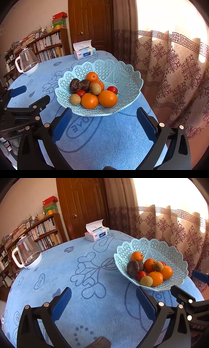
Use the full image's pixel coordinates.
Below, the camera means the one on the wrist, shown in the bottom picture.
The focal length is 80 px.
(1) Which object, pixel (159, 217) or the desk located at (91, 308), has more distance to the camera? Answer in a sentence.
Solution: Given pixel (159, 217) and the desk located at (91, 308), the farther one from the lens is pixel (159, 217).
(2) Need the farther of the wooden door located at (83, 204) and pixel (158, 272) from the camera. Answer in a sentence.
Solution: In terms of distance to the camera, between the wooden door located at (83, 204) and pixel (158, 272) the larger belongs to the wooden door located at (83, 204).
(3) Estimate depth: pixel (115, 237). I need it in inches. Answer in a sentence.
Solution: In this image, the depth of pixel (115, 237) is roughly 16.8 inches.
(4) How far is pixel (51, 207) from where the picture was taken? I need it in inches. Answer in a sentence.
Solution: In this image, the depth of pixel (51, 207) is roughly 32.1 inches.
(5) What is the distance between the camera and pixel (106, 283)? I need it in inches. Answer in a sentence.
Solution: The camera depth at pixel (106, 283) is 8.0 inches.
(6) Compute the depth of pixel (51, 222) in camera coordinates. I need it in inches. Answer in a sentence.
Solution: The distance between the camera and pixel (51, 222) comes out to 37.1 inches.
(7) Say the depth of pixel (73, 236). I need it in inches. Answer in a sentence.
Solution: The picture puts pixel (73, 236) at a depth of 52.1 inches.
